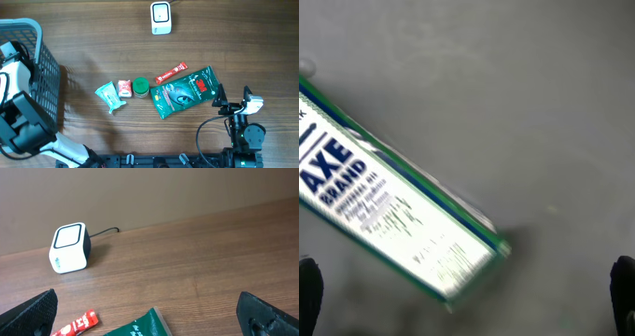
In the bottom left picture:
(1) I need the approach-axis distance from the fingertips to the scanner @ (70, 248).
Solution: Still 13.0 inches.
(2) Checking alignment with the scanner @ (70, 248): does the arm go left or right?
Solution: Going by the photo, left.
